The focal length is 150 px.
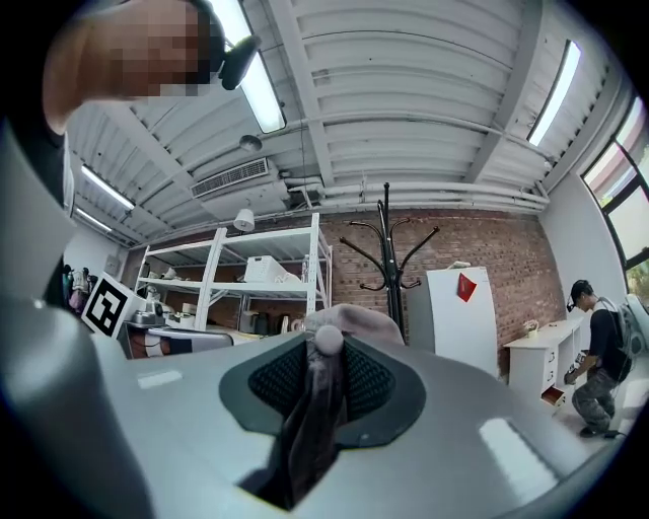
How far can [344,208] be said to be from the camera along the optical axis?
1860 mm

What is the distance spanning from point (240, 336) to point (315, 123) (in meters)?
1.874

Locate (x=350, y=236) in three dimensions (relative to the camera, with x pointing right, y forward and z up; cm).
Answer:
(27.3, 176.5, 23.5)

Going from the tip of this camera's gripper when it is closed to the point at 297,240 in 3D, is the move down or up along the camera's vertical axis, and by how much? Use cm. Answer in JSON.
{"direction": "up", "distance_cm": 18.3}

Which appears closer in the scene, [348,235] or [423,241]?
[423,241]

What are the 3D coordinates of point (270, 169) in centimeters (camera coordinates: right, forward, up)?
(-60.7, 143.3, 92.6)

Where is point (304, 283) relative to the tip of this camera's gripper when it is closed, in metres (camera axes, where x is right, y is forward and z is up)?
(-0.136, 0.843, -0.117)

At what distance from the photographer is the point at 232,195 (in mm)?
1604

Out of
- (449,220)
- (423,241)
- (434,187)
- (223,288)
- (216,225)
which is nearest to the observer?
(423,241)

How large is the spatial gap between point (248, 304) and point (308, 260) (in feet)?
3.455

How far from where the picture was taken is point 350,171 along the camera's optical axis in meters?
1.708

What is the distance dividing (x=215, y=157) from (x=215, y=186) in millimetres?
372

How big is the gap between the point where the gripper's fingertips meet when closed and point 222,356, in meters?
0.066

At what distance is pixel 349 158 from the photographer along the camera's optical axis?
1542 millimetres

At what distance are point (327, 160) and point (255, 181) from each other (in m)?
0.842

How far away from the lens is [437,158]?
135.6 cm

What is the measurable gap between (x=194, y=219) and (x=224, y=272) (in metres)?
1.840

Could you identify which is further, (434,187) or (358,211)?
(358,211)

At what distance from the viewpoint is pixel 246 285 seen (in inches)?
40.38

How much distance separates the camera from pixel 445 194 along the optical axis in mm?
1428

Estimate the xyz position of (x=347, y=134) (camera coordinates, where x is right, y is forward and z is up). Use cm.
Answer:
(20.2, 127.6, 123.0)

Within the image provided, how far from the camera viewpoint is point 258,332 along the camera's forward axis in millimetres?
1200

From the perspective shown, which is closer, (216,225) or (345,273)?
(345,273)

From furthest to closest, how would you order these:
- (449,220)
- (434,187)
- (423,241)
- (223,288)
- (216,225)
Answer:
(216,225), (449,220), (434,187), (223,288), (423,241)

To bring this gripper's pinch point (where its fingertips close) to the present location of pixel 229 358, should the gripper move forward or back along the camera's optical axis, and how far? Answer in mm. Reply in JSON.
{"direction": "back", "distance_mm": 50}

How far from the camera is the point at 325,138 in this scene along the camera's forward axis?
47.26 inches

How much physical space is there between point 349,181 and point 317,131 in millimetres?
842
